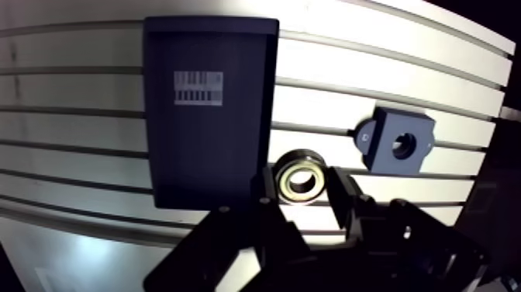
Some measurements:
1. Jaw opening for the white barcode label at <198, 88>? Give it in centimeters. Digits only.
3.6
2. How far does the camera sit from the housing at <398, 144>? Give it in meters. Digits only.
0.343
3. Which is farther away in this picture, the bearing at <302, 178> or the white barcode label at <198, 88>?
white barcode label
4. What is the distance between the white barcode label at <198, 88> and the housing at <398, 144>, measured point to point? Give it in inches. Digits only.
9.8
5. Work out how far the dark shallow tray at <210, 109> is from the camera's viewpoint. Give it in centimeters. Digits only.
30.9
